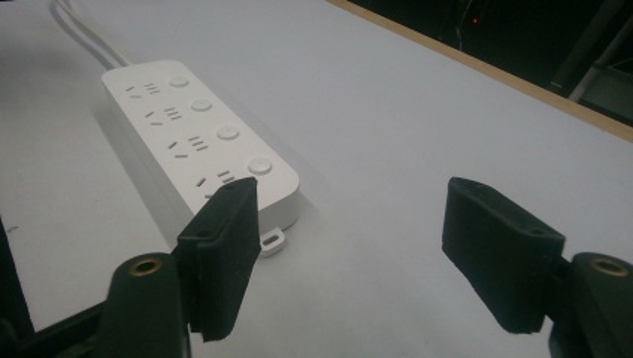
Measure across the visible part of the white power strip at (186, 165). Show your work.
Real size ≈ 8.7 cm
Opposite edges: (148, 204), (236, 117)
Size in pixels = √((236 − 148)² + (204 − 117)²) = 124 px
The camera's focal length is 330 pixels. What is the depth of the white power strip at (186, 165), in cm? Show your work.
Distance from the camera = focal length × real size ÷ size in pixels = 330 × 8.7 ÷ 124 = 23.2 cm
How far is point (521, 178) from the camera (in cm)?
28.6
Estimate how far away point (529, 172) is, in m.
0.293
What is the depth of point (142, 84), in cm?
26.3
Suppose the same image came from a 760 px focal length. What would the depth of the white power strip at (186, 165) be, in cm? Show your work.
Distance from the camera = focal length × real size ÷ size in pixels = 760 × 8.7 ÷ 124 = 53.3 cm
